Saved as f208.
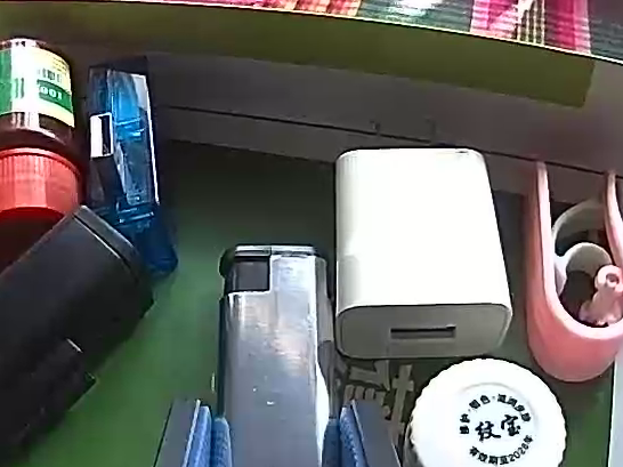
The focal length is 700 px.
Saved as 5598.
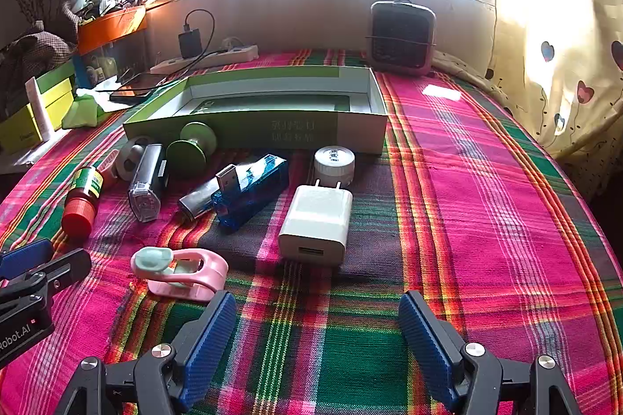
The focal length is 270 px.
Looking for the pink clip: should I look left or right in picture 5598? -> Left.
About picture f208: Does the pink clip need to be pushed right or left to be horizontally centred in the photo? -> Left.
